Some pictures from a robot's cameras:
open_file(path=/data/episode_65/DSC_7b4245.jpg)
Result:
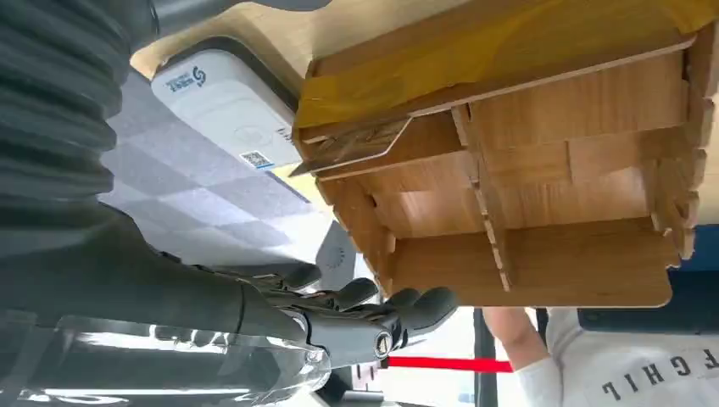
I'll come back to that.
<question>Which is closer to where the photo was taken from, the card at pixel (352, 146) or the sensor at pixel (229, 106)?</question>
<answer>The card.</answer>
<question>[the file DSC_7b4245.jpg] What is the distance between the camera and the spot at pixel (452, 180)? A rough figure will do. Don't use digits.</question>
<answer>Twenty-five centimetres.</answer>
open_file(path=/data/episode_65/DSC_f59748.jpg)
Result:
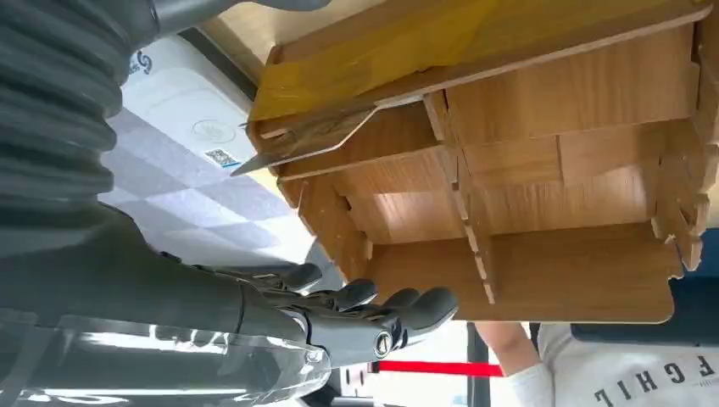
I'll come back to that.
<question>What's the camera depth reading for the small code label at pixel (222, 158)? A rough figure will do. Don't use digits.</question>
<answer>Thirty-one centimetres.</answer>
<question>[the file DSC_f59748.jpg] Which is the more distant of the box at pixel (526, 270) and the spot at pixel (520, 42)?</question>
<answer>The box at pixel (526, 270).</answer>
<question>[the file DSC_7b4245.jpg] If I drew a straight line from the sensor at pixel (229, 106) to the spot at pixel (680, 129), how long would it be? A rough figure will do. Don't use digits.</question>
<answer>Twenty-seven centimetres.</answer>
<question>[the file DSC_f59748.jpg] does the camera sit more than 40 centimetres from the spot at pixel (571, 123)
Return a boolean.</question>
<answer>False</answer>
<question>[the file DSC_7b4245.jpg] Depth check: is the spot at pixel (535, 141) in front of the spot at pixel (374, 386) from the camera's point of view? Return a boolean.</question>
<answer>True</answer>
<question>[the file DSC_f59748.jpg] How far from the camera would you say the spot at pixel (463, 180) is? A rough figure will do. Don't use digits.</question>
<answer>Twenty centimetres.</answer>
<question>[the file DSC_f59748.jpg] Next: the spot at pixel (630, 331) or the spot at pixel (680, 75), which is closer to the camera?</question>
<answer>The spot at pixel (680, 75).</answer>
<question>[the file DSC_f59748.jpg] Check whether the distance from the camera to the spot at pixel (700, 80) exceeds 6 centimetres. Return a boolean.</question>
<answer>True</answer>
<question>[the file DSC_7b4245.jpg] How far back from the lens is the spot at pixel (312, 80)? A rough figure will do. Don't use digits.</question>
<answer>Twenty-five centimetres.</answer>
